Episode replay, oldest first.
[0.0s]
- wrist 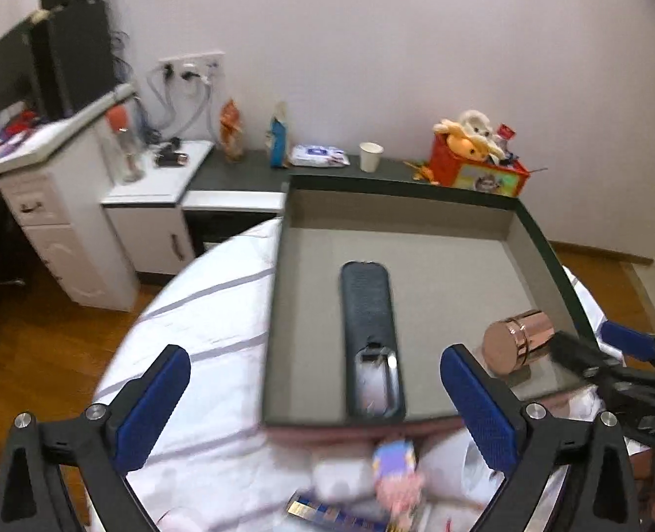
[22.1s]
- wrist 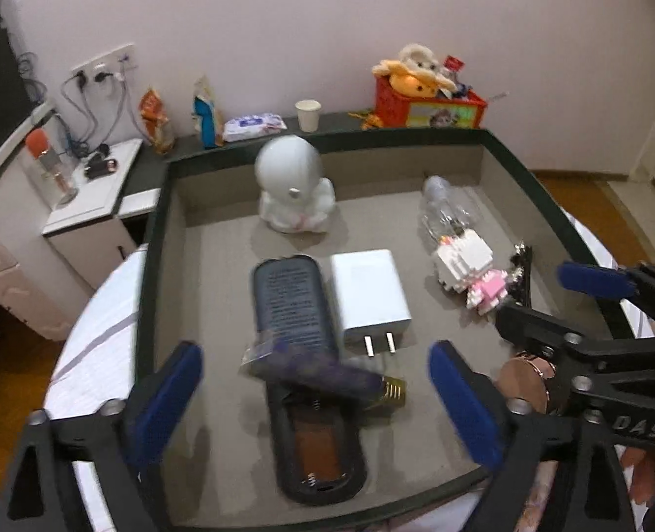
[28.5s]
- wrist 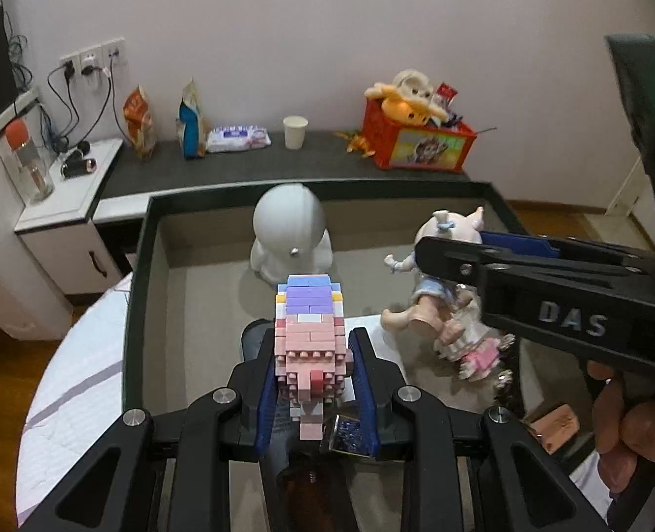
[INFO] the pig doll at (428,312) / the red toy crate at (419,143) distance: 82 cm
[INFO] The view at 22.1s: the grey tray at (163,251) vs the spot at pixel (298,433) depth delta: 4 cm
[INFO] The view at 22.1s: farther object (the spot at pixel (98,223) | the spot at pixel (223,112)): the spot at pixel (223,112)
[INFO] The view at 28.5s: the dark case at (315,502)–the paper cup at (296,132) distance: 89 cm
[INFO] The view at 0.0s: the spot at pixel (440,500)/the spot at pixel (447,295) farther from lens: the spot at pixel (447,295)
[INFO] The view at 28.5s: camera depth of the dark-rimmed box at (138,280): 14 cm
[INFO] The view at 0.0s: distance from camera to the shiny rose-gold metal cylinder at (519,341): 19 cm
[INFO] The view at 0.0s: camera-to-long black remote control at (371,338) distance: 22 cm
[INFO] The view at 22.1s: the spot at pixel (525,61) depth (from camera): 85 cm
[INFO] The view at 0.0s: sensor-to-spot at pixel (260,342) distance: 24 cm
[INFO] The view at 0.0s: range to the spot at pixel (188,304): 25 cm
